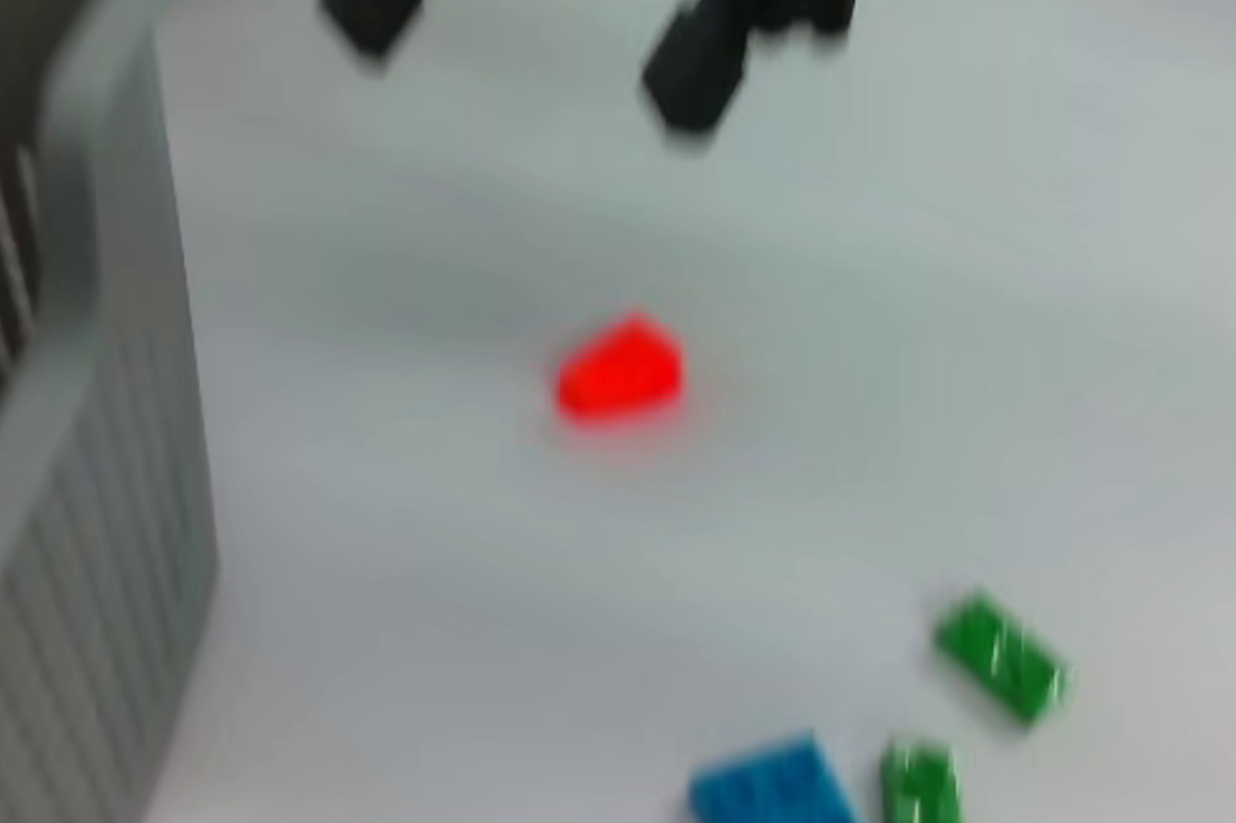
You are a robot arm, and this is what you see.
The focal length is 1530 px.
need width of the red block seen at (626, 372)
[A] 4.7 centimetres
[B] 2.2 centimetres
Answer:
B
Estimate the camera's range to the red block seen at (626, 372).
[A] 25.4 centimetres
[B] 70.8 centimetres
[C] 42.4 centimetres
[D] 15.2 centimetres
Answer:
C
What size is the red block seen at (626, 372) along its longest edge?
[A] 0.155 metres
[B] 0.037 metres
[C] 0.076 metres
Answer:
B
